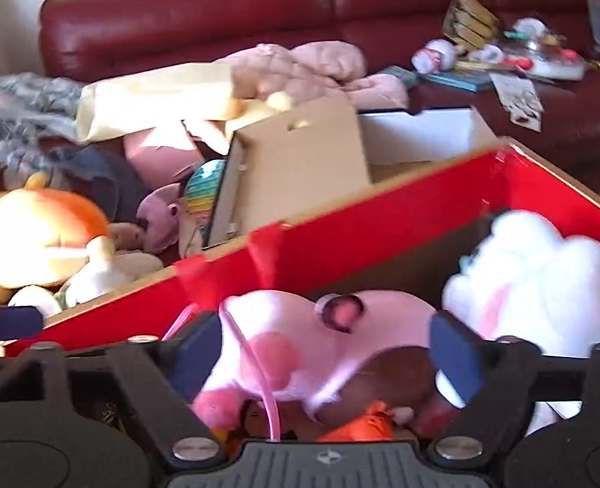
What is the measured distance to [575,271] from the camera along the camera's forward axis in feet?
0.654

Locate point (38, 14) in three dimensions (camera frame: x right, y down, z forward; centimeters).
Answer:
(-91.4, -75.8, 119.4)

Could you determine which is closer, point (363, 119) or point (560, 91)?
point (363, 119)

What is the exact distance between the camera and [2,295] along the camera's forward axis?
558 mm

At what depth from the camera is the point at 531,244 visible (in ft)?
0.935

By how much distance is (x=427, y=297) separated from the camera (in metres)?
0.427

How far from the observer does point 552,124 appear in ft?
3.574

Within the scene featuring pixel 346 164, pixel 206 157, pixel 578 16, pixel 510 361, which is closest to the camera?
pixel 510 361

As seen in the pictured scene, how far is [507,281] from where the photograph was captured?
0.976 ft

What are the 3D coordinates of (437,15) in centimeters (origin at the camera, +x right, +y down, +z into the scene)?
(49.6, -83.1, 143.1)

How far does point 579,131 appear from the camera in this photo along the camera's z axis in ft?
3.660

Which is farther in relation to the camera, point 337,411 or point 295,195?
point 295,195

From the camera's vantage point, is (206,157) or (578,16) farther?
(578,16)

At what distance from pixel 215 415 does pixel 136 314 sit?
0.336 feet

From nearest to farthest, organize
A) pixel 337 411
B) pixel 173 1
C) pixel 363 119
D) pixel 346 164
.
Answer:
pixel 337 411, pixel 346 164, pixel 363 119, pixel 173 1

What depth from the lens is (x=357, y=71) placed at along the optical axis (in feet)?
4.249

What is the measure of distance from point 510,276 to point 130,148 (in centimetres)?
80.1

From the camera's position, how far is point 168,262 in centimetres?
76.1

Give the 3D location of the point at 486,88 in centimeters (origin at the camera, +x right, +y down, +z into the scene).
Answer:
(55.1, -45.7, 119.4)

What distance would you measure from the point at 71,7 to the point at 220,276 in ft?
3.944

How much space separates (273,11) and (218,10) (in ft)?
0.588

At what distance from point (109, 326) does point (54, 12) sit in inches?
47.48

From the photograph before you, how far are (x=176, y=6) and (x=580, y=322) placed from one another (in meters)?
1.305
